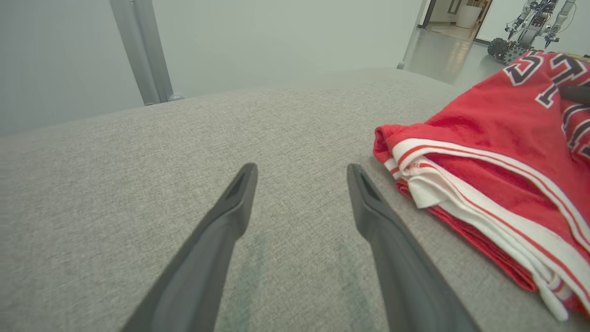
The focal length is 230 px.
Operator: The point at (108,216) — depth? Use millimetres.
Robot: 131
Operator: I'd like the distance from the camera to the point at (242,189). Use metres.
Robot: 0.087
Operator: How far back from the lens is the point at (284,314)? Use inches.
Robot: 4.0
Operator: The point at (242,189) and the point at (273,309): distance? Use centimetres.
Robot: 6.2
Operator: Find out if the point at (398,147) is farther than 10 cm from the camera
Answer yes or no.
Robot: Yes
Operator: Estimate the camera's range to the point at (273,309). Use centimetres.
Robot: 10.3
